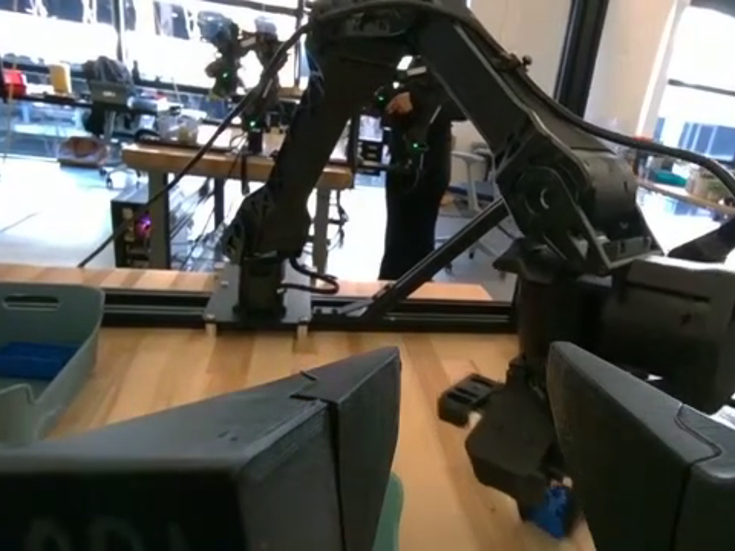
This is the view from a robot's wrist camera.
| the teal bin at (3, 410) alignment move from the gripper's centerline | left: 30.4 centimetres; down: 14.4 centimetres |
| depth to the teal bin at (3, 410) | 33.7 centimetres |
